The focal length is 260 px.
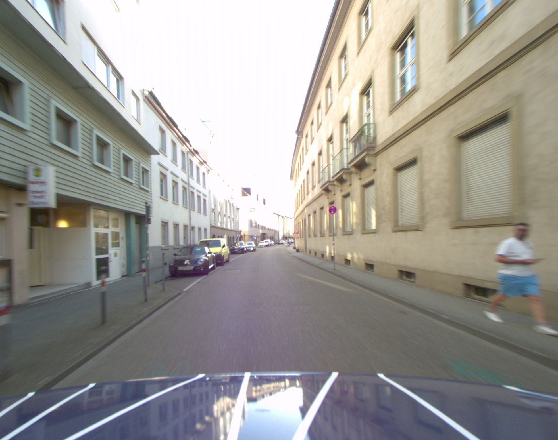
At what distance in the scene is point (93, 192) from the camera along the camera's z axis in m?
8.18

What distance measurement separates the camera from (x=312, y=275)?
15.9m

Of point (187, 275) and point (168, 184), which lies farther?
point (168, 184)

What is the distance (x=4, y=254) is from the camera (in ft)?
16.8

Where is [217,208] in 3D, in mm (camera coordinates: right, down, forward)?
(-8087, -1418, 32443)

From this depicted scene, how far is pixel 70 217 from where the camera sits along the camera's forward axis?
326 inches

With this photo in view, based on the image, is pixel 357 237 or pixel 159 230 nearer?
pixel 357 237

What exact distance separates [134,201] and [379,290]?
11145mm

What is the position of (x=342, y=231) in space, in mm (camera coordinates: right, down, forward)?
(3434, 719, 15238)

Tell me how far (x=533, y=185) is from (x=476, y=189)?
1442mm

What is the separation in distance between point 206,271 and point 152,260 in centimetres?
431

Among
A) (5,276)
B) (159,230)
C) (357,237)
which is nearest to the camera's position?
(5,276)

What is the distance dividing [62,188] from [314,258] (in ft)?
61.9

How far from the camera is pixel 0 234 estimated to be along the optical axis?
16.7ft

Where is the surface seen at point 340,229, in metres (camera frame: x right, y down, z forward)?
(3.42, 0.64, 15.57)

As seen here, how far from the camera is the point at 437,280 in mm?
7369

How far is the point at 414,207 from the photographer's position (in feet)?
29.1

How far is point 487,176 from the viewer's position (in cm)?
634

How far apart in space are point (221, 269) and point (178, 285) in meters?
5.76

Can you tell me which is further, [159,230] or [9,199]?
[159,230]

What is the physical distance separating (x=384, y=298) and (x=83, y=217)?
10818mm

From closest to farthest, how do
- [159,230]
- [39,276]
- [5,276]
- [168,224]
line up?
[5,276] < [39,276] < [159,230] < [168,224]

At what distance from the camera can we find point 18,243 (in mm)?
5455
